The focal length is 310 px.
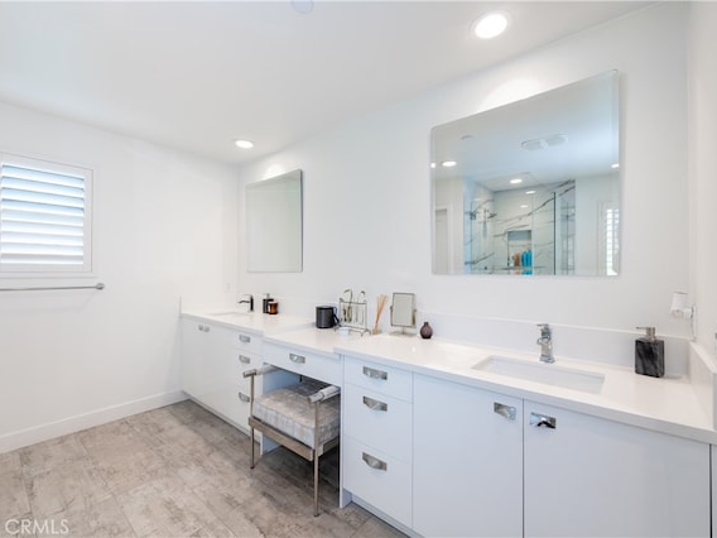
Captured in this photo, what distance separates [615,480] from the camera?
3.13 feet

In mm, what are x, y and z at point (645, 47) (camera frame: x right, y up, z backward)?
(1236, 952, -1322)

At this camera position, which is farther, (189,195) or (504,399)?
(189,195)

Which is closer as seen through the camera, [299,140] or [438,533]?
[438,533]

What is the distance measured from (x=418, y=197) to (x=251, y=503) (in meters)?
2.02

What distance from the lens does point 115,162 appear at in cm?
275

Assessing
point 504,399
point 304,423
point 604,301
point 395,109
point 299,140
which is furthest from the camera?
point 299,140

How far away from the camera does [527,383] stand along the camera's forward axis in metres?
1.17

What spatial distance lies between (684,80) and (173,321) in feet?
12.6

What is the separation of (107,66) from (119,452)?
2.49m

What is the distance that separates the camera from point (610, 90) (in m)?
1.39

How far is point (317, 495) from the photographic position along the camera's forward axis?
66.1 inches

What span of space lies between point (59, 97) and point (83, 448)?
8.04 feet

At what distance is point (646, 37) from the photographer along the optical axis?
132 cm

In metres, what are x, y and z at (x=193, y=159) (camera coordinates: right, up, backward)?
(-1.66, 1.11, -3.23)

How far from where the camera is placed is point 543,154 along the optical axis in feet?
5.12

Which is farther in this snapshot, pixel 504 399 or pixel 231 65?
pixel 231 65

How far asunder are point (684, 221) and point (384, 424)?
1.56 meters

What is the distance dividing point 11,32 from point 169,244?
69.2 inches

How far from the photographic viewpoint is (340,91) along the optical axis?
2033 millimetres

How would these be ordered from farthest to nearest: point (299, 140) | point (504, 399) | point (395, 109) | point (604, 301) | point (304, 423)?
point (299, 140), point (395, 109), point (304, 423), point (604, 301), point (504, 399)

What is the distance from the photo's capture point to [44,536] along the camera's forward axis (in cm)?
157

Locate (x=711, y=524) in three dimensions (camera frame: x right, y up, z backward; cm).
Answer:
(96, -70, -83)
